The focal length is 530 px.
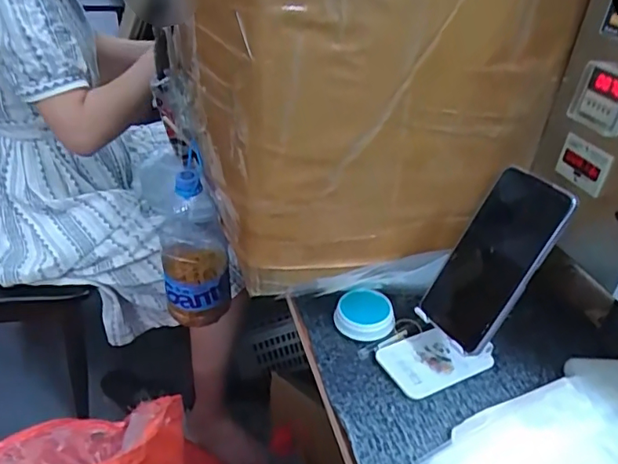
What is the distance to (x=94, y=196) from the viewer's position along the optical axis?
1013 millimetres

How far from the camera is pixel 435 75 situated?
1.552 feet

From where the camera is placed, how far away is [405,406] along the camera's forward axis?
1.566ft

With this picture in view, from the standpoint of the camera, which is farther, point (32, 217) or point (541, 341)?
point (32, 217)

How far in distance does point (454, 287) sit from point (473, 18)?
0.24 meters

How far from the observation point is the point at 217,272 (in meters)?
0.75

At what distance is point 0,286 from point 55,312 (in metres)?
0.14

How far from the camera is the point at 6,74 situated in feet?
2.92

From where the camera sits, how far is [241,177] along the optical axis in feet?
1.73

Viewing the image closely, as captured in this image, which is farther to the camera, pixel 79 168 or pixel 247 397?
pixel 247 397

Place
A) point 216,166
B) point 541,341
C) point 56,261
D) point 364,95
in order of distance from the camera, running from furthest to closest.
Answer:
point 56,261
point 216,166
point 541,341
point 364,95

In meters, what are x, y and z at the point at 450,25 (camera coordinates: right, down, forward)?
(0.121, -0.176, 0.450)

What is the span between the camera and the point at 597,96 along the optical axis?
1.496ft

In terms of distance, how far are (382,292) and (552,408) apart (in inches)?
7.74

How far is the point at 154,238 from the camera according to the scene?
0.99 meters

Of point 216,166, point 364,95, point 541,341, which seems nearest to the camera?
point 364,95

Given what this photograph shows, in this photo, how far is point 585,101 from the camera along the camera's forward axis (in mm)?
465

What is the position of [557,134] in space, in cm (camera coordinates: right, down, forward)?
(24.5, -9.6, 52.1)

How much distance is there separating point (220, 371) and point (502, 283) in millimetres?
924

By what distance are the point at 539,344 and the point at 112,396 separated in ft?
3.60

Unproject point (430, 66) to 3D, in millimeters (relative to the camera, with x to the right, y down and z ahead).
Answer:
(107, -147, 467)

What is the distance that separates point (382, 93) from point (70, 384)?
3.585 ft
